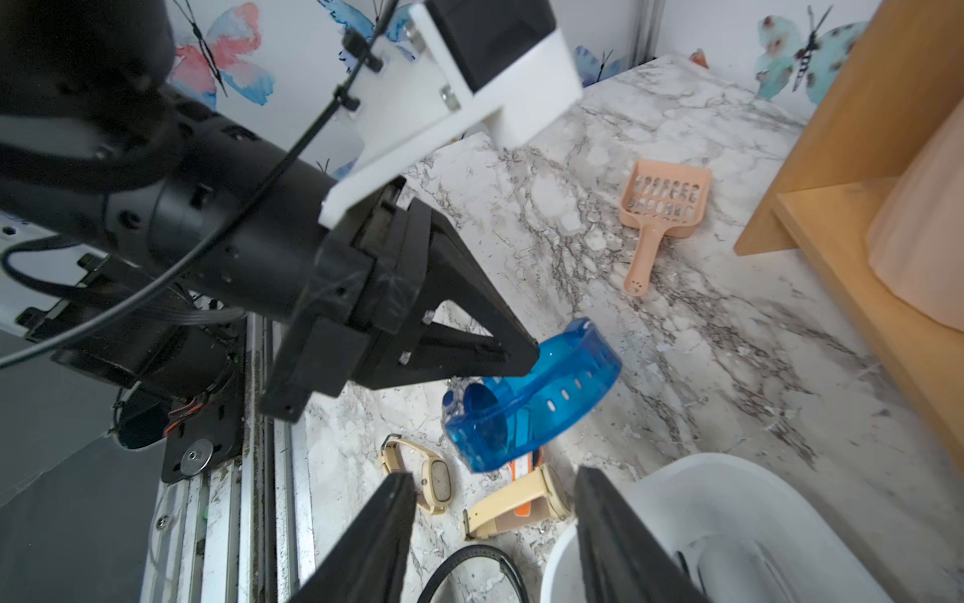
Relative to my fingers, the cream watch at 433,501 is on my left.
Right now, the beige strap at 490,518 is 0.171 metres from the gripper tips.
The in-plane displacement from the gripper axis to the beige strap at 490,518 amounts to 0.003 metres to the right and 0.147 metres down.
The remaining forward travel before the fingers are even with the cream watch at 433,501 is 0.100 metres.
